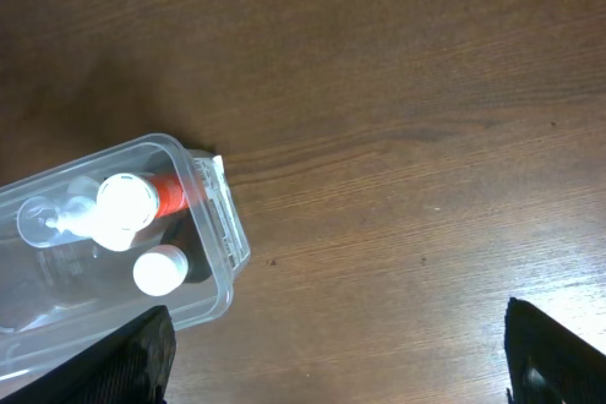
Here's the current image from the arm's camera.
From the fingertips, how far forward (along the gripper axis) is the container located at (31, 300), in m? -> 0.235 metres
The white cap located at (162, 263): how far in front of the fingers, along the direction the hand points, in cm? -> 13.7 centimetres
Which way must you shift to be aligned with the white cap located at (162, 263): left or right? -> left
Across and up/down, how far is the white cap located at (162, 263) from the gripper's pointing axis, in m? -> left: 0.104 metres, down: 0.082 metres
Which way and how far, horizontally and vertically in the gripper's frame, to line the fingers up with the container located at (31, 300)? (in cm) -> left: 29.4 centimetres, down: 20.0 centimetres
